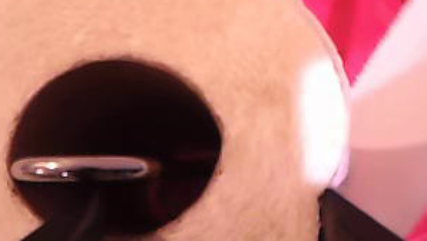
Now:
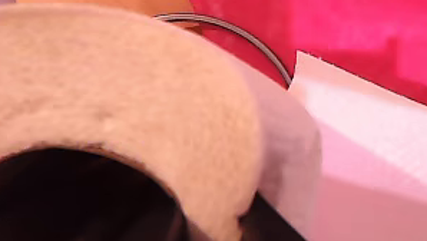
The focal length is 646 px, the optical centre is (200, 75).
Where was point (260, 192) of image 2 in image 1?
moved
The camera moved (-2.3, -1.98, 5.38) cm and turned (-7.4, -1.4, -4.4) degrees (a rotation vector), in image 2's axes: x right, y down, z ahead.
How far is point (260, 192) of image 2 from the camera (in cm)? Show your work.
Same point in image 1: it moved, so can't triangulate
Depth ≈ 11.5 cm
